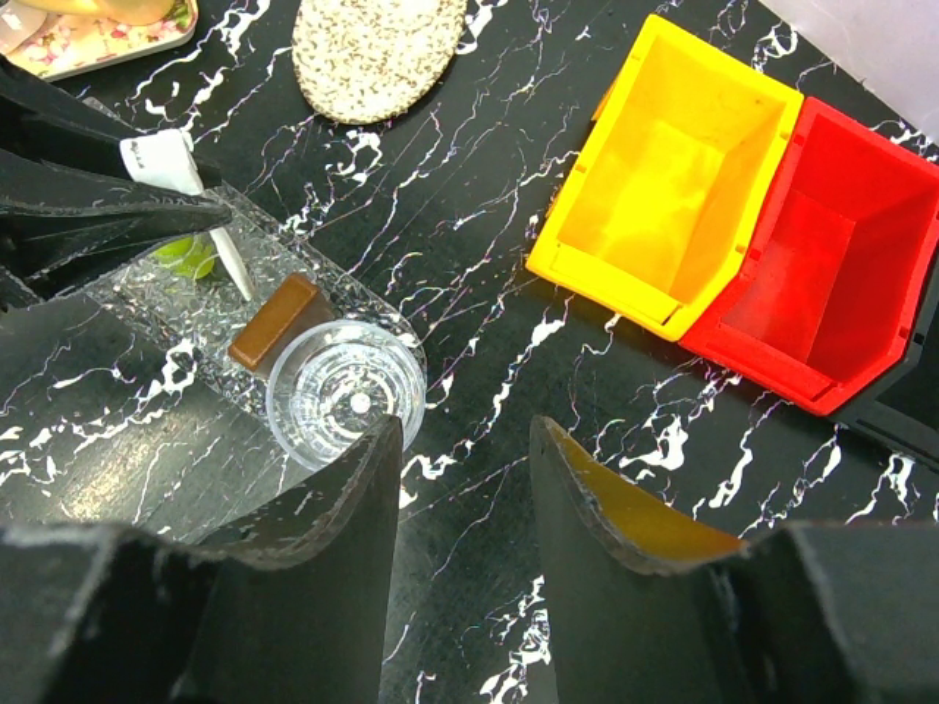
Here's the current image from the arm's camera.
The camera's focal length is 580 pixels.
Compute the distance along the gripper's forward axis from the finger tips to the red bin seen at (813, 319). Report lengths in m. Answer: Around 0.228 m to go.
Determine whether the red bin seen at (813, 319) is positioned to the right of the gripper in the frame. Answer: Yes.
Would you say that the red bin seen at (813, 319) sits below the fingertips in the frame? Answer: No.
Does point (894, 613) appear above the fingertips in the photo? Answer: No.
